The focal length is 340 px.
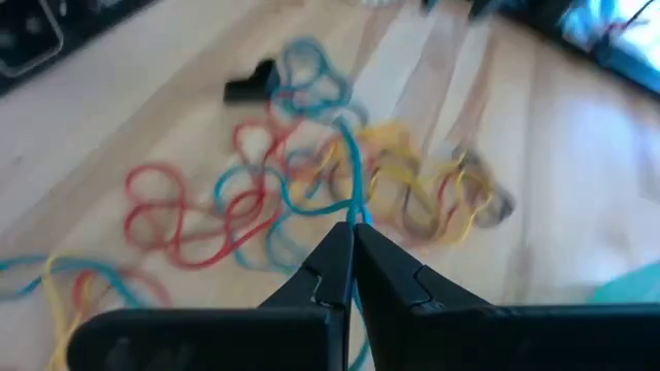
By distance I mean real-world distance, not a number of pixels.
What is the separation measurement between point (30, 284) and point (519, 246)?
1.059 ft

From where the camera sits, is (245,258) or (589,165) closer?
(245,258)

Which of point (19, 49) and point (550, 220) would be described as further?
point (550, 220)

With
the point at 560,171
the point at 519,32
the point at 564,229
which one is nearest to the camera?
the point at 564,229

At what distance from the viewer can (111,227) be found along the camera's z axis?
0.629 feet

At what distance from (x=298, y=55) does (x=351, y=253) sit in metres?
0.266

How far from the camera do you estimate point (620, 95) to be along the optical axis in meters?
0.456

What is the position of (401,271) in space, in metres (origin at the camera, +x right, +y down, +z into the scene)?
(0.016, 0.019, 0.073)

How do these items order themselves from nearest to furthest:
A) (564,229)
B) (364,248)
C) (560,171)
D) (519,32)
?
(364,248), (564,229), (560,171), (519,32)

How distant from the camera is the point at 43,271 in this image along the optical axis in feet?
0.562

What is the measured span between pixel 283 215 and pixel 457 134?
19.1 cm

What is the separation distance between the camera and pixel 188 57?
271 mm

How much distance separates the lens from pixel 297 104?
0.278 metres

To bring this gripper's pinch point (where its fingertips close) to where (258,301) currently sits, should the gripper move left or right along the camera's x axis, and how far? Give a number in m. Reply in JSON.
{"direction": "left", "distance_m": 0.051}

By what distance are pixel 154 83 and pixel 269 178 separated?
0.373ft

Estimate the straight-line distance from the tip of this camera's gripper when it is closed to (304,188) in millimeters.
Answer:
135

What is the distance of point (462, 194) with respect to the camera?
280 mm

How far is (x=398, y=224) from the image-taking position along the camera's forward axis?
249 mm

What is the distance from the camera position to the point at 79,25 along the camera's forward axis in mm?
252

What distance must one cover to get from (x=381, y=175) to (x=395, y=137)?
46mm

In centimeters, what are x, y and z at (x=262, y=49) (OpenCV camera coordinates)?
(-5.9, -11.9, 29.9)

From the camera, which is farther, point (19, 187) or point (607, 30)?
point (607, 30)

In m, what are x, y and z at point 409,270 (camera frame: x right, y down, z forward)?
(0.018, 0.019, 0.073)

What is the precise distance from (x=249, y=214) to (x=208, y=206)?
2.6cm

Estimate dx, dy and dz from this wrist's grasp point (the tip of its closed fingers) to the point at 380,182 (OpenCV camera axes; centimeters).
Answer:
(3.0, -1.9, 15.3)

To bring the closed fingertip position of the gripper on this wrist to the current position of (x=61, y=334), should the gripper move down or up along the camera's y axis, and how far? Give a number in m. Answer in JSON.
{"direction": "down", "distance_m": 0.055}

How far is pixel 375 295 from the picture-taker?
0.082m
